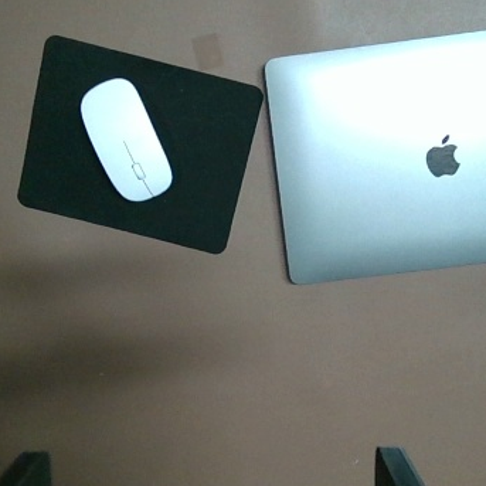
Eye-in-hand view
To get the tool pointing straight at the laptop, which way do I go and by how much? Answer: right by 7.7 inches, up by 5.0 inches
How far forward of the tool tip is the laptop, along the tool axis? Answer: 13.8 inches
